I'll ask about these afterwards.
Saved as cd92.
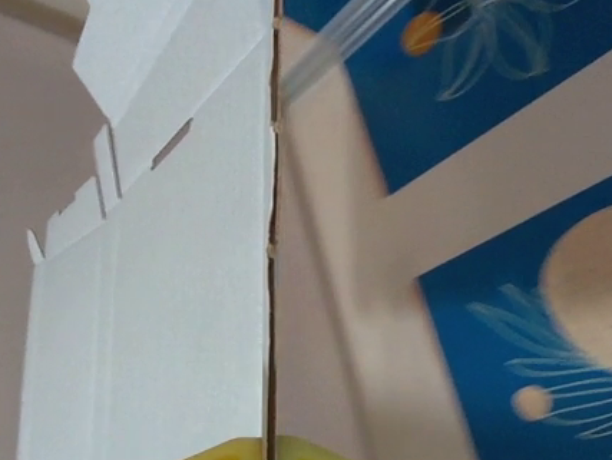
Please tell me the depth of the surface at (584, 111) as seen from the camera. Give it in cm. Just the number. 63.9
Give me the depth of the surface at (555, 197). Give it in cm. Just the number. 64.3
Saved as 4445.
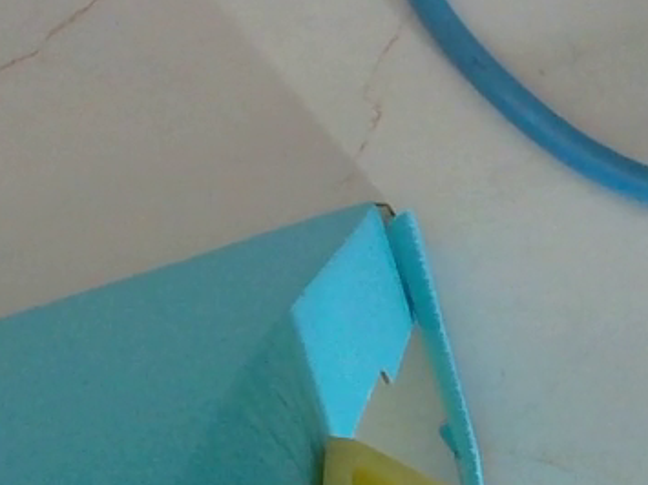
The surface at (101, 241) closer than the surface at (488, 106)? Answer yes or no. No
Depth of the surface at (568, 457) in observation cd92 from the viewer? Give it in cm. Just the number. 58.5
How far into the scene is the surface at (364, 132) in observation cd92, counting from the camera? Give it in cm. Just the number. 85.7
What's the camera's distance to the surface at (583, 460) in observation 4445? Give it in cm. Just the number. 16.5
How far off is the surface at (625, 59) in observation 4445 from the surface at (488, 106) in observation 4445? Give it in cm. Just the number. 3.4
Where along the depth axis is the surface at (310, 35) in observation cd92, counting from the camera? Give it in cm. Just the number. 90.2
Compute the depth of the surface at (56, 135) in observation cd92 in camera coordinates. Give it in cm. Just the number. 62.0
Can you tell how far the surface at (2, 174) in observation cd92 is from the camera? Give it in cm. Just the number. 54.9
